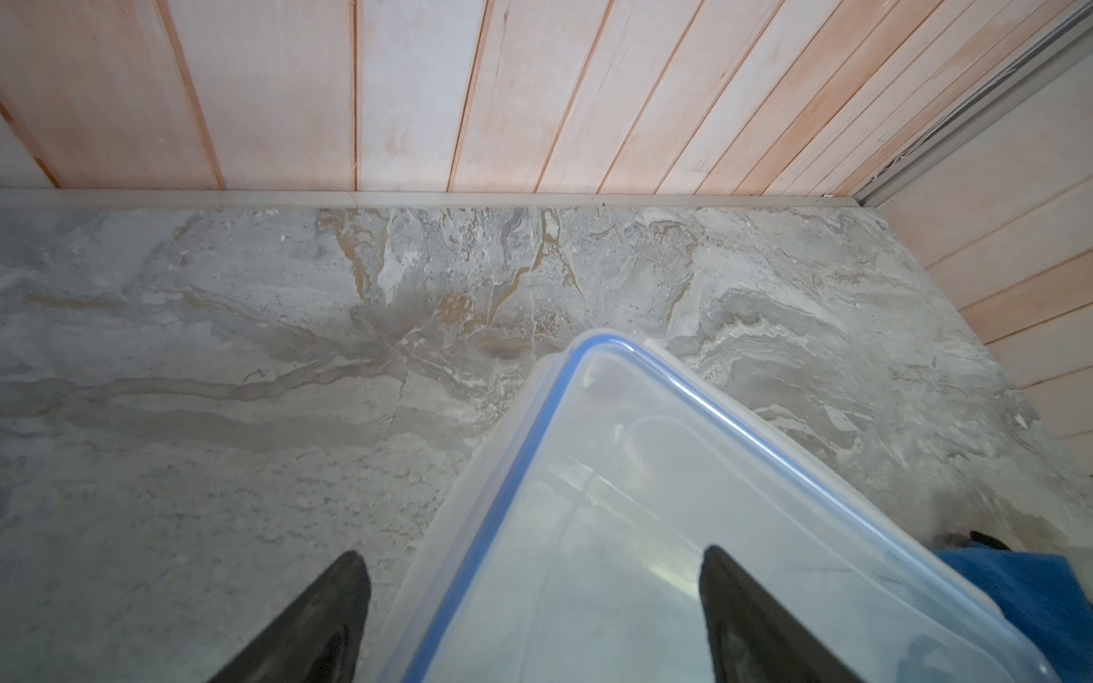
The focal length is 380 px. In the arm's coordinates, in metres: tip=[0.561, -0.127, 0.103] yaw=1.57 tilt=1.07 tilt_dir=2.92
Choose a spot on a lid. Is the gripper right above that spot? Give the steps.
Lid: pixel (567, 579)
Going straight down, the gripper lands at: (463, 582)
Error right in the image ≈ 0.048 m
Error up in the image ≈ 0.002 m
Image right, in the arm's axes = (cos(yaw), sin(yaw)) = (cos(1.57), sin(1.57)) = (0.001, 1.000)
Image up, in the arm's axes = (-sin(yaw), cos(yaw)) = (-1.000, 0.001)
Move = error right * image right + error up * image up = 0.048 * (0.001, 1.000) + 0.002 * (-1.000, 0.001) = (-0.002, 0.048) m
Target = tip + move = (0.561, -0.127) + (-0.002, 0.048) = (0.559, -0.079) m
Distance to move = sqrt((-0.002)^2 + 0.048^2) = 0.048 m
Lined up (within 0.02 m)? 0.048 >= 0.02, so no
